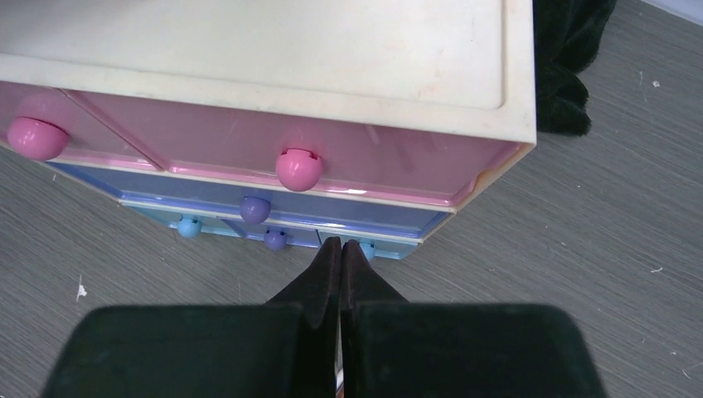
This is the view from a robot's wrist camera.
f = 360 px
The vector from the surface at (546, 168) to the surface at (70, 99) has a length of 15 inches.
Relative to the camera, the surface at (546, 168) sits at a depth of 14 inches.
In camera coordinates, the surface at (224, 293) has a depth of 13 inches.
